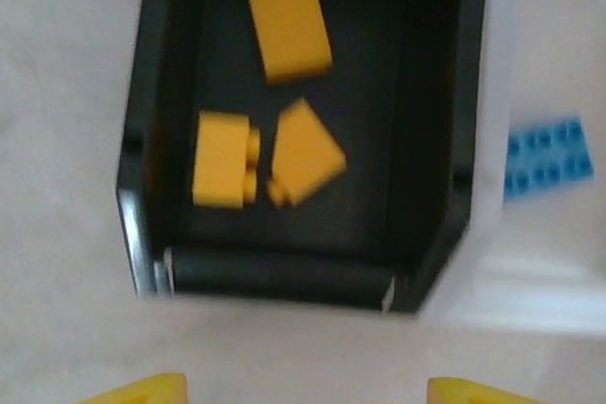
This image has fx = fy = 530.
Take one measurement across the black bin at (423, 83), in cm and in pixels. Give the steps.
Actual span ≈ 11.9 cm
Edges: (132, 71), (477, 98)
Span in pixels = √((477 − 132)² + (98 − 71)²) = 346 px
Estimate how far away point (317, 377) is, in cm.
25.5
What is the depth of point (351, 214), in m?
0.258
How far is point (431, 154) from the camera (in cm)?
20.4
